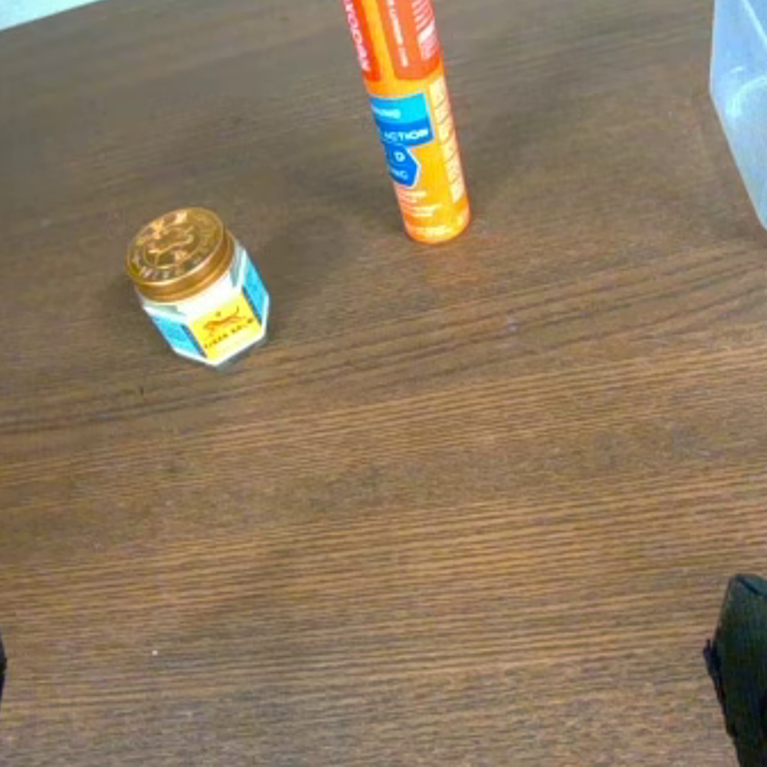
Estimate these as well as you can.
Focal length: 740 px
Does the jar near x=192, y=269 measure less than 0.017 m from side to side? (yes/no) No.
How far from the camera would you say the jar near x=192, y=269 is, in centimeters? About 26.0 cm.
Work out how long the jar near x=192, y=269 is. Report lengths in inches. About 2.4 in.
